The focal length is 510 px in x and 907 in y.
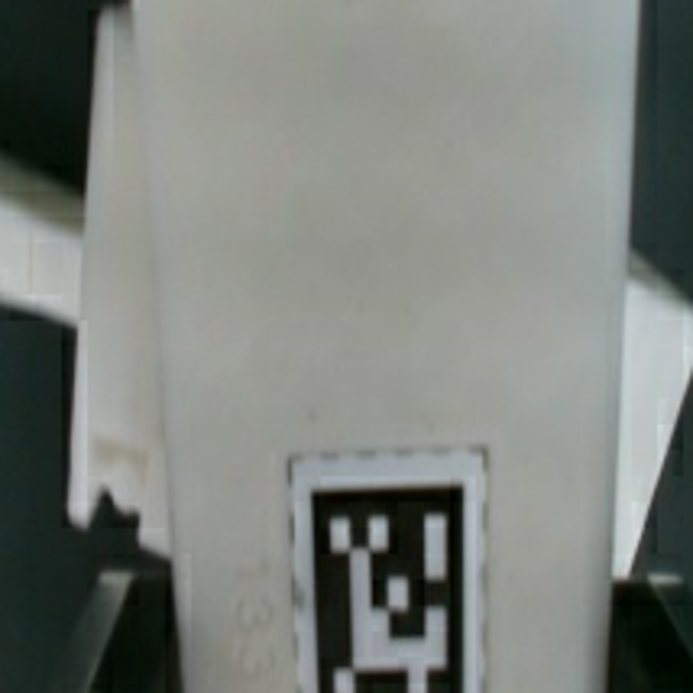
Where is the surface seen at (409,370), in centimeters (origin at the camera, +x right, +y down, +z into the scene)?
(0.8, 0.2, 6.5)

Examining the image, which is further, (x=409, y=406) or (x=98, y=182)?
(x=98, y=182)

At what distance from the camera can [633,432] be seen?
0.108 metres

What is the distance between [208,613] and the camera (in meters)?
0.069

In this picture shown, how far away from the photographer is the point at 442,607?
2.70 inches

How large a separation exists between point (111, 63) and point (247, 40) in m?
0.045

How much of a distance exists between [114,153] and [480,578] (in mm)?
76

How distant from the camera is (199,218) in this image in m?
0.063

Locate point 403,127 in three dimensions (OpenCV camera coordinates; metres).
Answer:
(0.007, -0.015, 0.061)

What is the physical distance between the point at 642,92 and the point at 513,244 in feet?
0.666

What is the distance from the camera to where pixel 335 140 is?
0.061 m

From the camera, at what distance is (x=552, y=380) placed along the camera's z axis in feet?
0.212

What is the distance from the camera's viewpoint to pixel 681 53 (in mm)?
220

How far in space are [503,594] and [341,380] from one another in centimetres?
2.7

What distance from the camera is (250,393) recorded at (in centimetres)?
6.5

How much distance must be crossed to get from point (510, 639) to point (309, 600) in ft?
0.089

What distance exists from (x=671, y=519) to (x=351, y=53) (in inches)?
10.79

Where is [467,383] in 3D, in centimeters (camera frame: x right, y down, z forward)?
(1.5, 0.3, 6.5)

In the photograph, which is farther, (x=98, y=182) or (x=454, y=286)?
(x=98, y=182)

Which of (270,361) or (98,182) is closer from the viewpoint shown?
(270,361)

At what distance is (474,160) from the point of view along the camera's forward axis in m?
0.061
